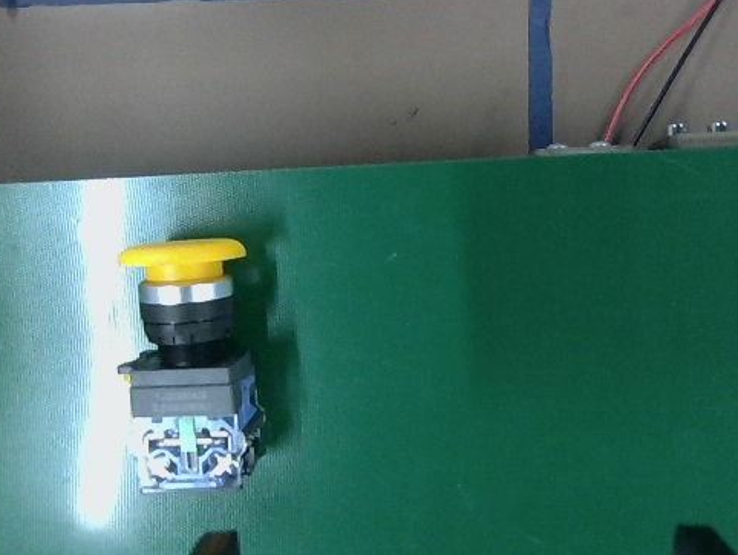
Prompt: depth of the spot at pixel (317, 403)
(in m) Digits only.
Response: 0.250

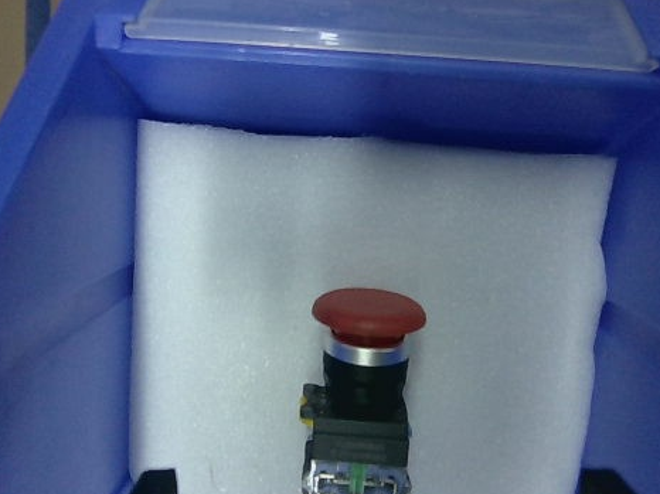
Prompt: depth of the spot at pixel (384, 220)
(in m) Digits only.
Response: 0.241

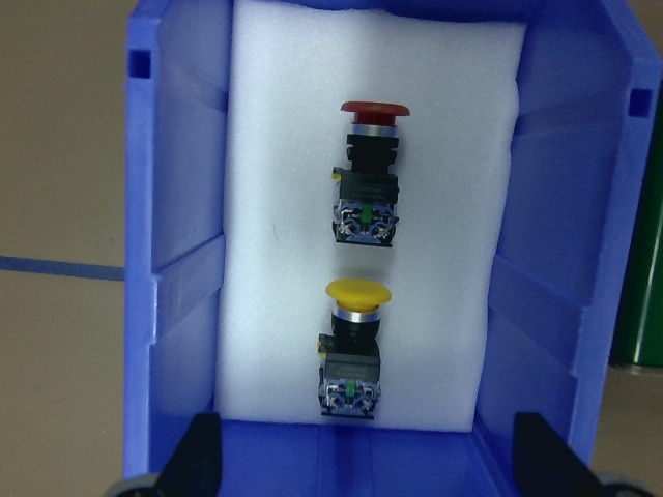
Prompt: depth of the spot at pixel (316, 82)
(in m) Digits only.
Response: 0.289

